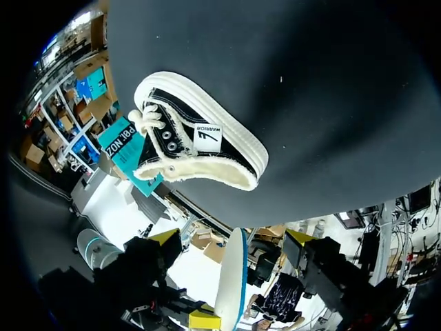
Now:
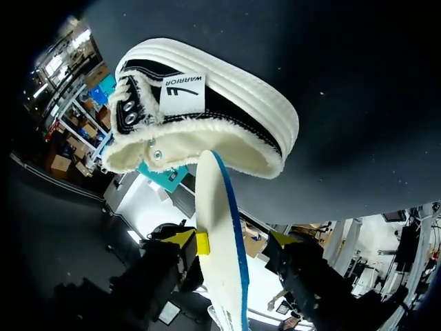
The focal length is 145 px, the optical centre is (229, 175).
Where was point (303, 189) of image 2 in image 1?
[267, 198]
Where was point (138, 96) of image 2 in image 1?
[173, 129]
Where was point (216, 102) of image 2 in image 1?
[227, 147]
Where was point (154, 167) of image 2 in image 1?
[167, 177]
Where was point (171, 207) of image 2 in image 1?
[137, 211]
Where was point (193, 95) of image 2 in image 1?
[214, 141]
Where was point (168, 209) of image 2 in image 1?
[133, 214]
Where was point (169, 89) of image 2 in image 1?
[199, 133]
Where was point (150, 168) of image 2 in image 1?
[164, 178]
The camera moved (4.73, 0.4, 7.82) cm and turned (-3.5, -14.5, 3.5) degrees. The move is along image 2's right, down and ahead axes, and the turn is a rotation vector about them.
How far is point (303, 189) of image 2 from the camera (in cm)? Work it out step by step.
Same point in image 1: (267, 198)
Lens distortion: too large to triangulate
Depth by eye ≈ 19.9 cm
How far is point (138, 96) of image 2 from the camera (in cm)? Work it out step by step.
Same point in image 1: (173, 129)
Lens distortion: too large to triangulate
Depth by eye ≈ 9.0 cm
